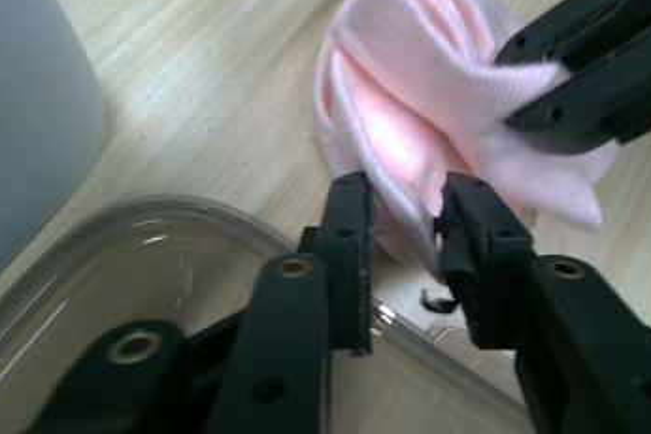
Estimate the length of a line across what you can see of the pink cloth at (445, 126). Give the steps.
Actual span ≈ 4.3 cm
Opposite edges: (371, 178), (535, 64)
Span in pixels = √((535 − 371)² + (178 − 64)²) = 200 px
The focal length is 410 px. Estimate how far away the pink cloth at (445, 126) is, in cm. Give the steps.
Distance from the camera = focal length × actual span ÷ span in pixels = 410 × 4.3 ÷ 200 = 8.8 cm
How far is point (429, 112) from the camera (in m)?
0.097
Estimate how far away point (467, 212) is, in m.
0.075
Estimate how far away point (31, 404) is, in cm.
9.4
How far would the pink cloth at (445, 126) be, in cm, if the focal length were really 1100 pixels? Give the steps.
Distance from the camera = focal length × actual span ÷ span in pixels = 1100 × 4.3 ÷ 200 = 23.6 cm
